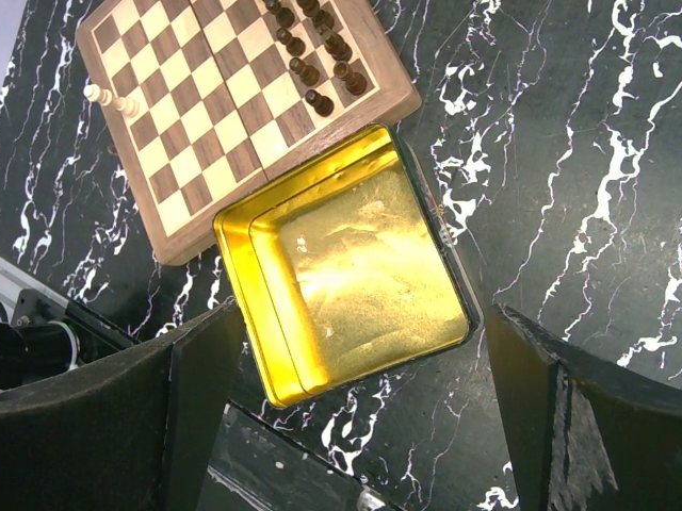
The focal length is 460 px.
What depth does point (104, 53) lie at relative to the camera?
19.88 inches

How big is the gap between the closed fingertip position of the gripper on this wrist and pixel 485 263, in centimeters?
22.2

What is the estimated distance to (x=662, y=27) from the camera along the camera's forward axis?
0.979 ft

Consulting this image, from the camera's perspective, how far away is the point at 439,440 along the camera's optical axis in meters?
0.354

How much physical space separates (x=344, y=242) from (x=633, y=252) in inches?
8.69

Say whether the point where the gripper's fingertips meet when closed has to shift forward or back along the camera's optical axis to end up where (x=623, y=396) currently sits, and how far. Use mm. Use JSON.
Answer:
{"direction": "back", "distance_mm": 81}

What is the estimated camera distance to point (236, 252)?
1.315 feet

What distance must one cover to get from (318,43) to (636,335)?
0.334m

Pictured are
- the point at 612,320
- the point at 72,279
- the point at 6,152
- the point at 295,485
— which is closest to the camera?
the point at 612,320

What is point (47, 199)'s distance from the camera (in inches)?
22.63

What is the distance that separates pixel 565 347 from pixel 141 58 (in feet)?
1.659

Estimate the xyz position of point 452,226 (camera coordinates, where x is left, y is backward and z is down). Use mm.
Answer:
(-88, -359, -23)

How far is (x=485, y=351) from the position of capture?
34.1 cm

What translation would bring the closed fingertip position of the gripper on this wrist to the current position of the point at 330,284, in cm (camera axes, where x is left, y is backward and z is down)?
(1.5, -25.2, 0.6)

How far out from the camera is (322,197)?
40.5cm

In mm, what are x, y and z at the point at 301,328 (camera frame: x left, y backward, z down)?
(34, -410, 64)

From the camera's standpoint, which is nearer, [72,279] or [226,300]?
[226,300]

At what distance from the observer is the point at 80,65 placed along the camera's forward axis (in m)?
0.560

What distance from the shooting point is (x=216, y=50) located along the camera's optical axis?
1.438 ft

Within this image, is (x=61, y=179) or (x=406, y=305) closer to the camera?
(x=406, y=305)

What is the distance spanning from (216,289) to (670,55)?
0.417 m

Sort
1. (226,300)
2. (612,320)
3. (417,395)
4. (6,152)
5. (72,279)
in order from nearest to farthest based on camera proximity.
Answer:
(612,320), (417,395), (226,300), (72,279), (6,152)

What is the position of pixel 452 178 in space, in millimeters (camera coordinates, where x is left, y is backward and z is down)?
(-88, -360, -61)

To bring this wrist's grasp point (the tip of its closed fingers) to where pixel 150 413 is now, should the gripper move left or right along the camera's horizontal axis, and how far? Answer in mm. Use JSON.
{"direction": "left", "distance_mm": 44}

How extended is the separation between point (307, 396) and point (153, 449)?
0.277 meters

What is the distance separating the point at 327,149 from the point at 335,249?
89mm

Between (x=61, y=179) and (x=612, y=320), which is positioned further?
(x=61, y=179)
